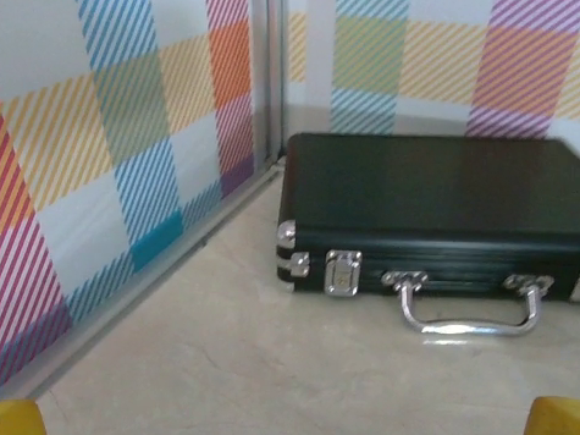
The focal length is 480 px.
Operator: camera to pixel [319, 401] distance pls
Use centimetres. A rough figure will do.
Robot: 31 cm
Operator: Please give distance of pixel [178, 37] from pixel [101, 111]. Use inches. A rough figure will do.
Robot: 5 in
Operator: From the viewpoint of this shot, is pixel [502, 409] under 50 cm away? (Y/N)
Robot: Y
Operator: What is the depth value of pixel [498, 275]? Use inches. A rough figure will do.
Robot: 15 in
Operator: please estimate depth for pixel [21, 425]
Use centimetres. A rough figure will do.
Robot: 8 cm
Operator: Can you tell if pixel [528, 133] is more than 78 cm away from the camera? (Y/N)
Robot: N
